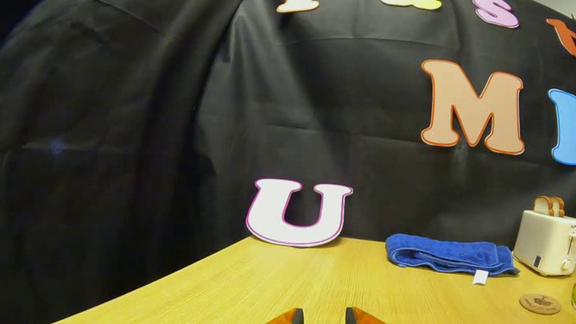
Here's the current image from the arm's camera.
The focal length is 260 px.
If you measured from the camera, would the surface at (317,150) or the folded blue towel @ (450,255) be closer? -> The folded blue towel @ (450,255) sits closer.
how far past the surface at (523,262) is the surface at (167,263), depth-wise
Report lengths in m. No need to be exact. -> The surface at (167,263) is farther by 0.26 m.
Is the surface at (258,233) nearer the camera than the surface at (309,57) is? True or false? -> true
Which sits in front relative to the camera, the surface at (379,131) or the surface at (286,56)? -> Should be the surface at (379,131).
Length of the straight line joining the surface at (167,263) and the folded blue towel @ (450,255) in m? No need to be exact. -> The distance is about 0.77 m.
